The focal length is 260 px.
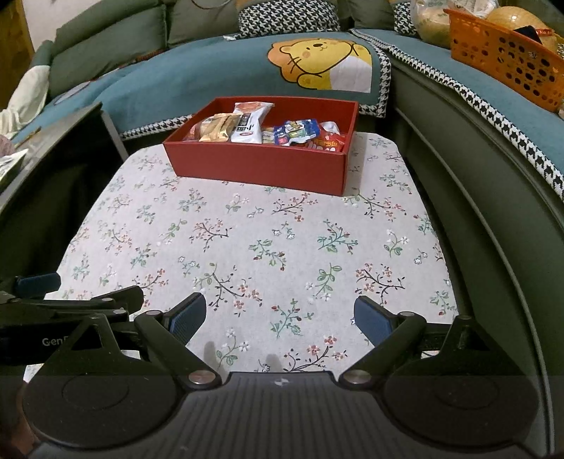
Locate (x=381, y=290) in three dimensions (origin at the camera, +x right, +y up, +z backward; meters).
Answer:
(0.104, -0.055, -0.259)

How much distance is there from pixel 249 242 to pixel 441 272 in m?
0.231

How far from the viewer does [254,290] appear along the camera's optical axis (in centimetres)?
27.7

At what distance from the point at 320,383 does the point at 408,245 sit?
277 mm

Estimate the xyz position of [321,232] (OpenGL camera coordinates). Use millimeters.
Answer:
(47, 7, -314)

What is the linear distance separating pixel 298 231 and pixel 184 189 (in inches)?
7.96

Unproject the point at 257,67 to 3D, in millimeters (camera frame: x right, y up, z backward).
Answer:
(-52, 364, -476)

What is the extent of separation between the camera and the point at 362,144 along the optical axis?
430 millimetres

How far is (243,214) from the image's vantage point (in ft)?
1.133

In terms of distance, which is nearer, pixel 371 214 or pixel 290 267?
pixel 290 267

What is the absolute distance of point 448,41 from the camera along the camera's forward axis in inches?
17.90

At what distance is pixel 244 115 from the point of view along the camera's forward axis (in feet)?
1.279

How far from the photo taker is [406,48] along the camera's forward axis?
458 mm

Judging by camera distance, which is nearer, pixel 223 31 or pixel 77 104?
pixel 77 104

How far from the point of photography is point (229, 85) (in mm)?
499

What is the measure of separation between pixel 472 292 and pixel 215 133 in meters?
0.488

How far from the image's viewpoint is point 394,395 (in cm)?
4.6

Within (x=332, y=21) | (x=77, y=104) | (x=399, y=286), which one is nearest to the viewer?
(x=399, y=286)

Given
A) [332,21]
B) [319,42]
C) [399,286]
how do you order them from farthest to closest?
[332,21]
[319,42]
[399,286]

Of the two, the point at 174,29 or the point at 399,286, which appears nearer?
the point at 399,286

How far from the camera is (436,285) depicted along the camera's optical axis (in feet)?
0.829

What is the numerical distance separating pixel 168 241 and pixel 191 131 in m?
0.194

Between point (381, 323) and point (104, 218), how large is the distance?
0.460m
